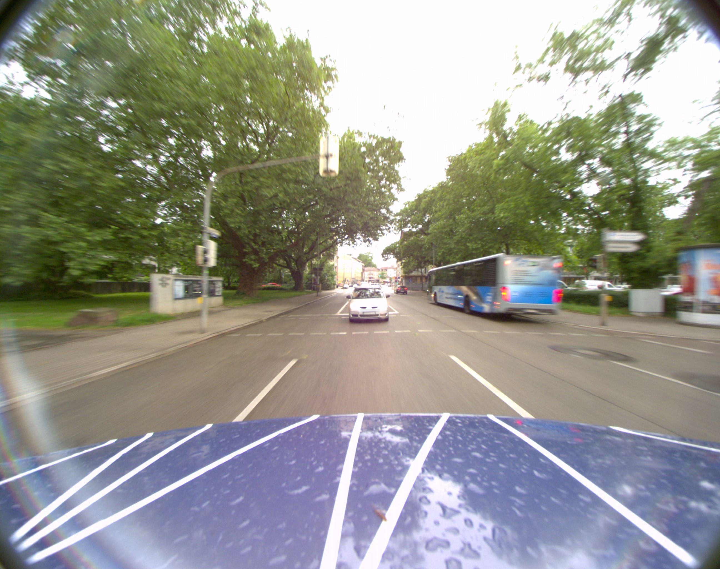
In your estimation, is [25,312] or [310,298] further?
[310,298]

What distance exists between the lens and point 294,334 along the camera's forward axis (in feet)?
29.2

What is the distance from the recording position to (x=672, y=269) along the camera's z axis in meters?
12.7

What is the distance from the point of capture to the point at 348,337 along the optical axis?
8.10 m

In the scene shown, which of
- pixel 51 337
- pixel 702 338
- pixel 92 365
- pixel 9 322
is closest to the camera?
pixel 92 365

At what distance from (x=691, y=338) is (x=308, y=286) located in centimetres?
5508

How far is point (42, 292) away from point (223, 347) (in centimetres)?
2325

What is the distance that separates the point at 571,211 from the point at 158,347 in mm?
22882

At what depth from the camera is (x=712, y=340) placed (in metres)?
8.20

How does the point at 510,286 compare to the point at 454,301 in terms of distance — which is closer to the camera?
the point at 510,286

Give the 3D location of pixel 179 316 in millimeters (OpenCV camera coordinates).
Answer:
(-8428, 1359, 11678)

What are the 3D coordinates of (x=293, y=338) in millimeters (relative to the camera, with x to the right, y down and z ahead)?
(-2198, 1651, 8143)

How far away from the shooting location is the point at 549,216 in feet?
50.5

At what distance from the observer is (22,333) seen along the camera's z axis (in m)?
7.98

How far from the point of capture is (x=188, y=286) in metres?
12.8

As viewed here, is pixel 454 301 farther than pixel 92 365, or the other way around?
pixel 454 301

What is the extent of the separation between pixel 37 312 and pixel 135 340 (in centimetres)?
1020

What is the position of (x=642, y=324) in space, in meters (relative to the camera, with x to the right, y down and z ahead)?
(12.15, 1.63, 10.93)

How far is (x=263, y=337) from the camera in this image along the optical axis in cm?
844

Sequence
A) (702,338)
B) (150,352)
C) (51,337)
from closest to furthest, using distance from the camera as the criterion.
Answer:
1. (150,352)
2. (51,337)
3. (702,338)

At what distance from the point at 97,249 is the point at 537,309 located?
20459 mm

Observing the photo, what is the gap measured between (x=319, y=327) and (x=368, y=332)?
2466mm

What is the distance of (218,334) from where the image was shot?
8751 millimetres
